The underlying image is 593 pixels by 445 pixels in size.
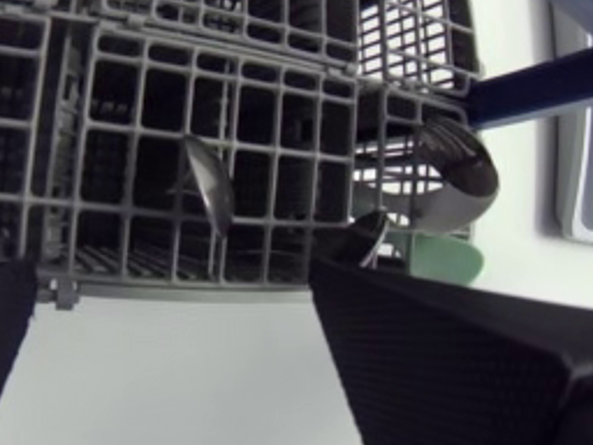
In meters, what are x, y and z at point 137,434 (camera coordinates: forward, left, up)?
(0.262, 0.080, -0.118)

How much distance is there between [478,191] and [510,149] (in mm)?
281

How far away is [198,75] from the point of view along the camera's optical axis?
143 millimetres

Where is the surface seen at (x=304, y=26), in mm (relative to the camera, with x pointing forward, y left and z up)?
(171, -4, 66)

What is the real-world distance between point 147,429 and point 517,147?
1.167 ft

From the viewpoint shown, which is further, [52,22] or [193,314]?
[193,314]

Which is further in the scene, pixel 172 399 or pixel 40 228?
pixel 172 399

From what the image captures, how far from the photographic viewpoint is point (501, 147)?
0.409 metres

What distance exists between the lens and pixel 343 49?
0.171 meters

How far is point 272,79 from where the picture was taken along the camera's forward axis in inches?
6.20

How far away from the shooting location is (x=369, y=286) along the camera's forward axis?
0.095 meters

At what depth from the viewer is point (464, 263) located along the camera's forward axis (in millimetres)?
180

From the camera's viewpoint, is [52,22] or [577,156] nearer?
[52,22]

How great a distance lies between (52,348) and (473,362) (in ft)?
0.739

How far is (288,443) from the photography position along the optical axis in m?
0.313

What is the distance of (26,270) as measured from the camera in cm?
9.8

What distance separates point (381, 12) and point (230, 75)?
0.067 meters

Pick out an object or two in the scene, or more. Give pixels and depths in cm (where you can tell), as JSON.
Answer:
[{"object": "spoon", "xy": [207, 179], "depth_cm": 13.7}, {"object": "basket", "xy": [128, 110]}]
